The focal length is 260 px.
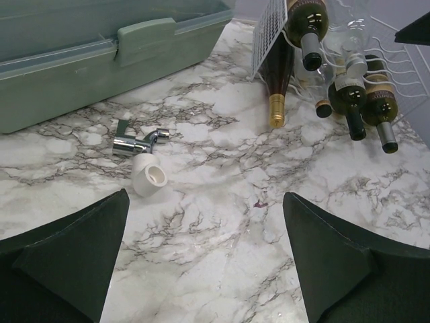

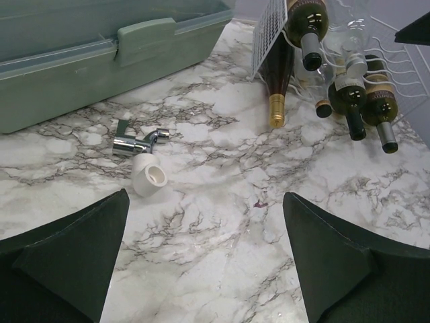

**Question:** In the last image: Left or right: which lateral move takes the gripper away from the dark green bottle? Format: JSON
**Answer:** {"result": "left"}

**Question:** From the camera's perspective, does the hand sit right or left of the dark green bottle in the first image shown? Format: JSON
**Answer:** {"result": "left"}

